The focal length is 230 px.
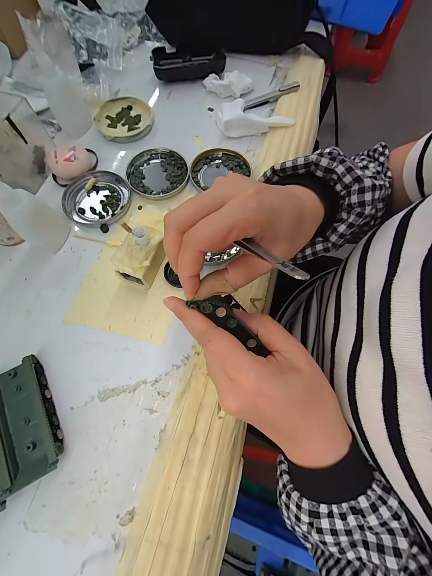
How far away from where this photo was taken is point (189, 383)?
22.6 cm

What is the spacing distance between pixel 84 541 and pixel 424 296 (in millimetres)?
317

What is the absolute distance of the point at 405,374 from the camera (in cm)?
14.9

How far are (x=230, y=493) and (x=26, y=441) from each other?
18.1 cm

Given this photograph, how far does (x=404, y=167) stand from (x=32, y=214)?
392mm

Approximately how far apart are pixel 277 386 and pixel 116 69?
0.496 m

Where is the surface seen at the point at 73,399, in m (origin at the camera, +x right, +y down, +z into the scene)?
(-0.133, 0.105, 0.219)

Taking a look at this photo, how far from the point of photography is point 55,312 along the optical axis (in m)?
0.247

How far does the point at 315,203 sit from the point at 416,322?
0.358ft

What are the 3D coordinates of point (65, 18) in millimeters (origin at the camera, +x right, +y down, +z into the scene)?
(-227, -407, 353)

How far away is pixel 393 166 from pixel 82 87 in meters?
0.439

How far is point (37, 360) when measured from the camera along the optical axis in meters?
0.223

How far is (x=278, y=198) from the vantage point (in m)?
0.144

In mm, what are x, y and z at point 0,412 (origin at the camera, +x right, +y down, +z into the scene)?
(-192, 110, 207)

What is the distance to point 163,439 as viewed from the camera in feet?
0.687

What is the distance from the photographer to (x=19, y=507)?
193 millimetres

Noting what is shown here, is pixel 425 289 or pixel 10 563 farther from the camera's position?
pixel 10 563

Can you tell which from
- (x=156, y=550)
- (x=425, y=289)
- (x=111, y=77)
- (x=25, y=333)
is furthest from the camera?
(x=111, y=77)

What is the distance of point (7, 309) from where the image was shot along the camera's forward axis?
241 millimetres

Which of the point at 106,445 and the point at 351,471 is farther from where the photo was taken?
the point at 106,445

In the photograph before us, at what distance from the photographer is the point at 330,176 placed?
18.8 cm

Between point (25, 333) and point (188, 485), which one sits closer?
point (188, 485)

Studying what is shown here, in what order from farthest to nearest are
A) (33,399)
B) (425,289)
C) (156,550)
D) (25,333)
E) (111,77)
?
(111,77) → (25,333) → (33,399) → (156,550) → (425,289)
